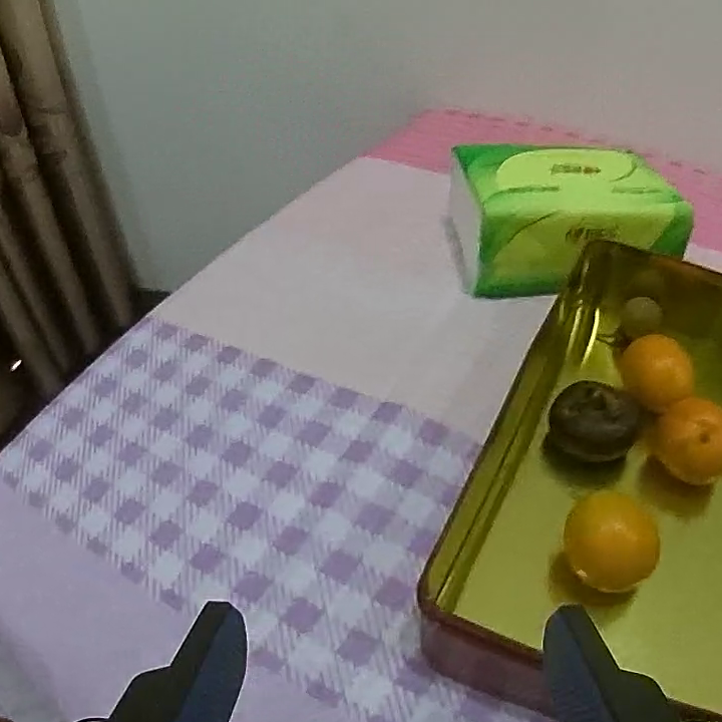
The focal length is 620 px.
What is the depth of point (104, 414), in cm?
31.3
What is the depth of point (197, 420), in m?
0.31
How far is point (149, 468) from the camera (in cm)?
28.8
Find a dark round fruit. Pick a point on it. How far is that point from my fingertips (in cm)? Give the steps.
Where the fingertips would meet: pixel (390, 614), depth: about 13.1 cm
Dark round fruit: pixel (592, 419), depth: about 26.4 cm
Ahead = object depth - fingertip depth = 26.4 - 13.1 = 13.3 cm
Right of the fingertips: about 8.9 cm
Down from the fingertips: about -5.0 cm
Total distance = sqrt(ahead^2 + right^2 + down^2) = sqrt(13.3^2 + 8.9^2 + (-5.0)^2) = 16.8 cm
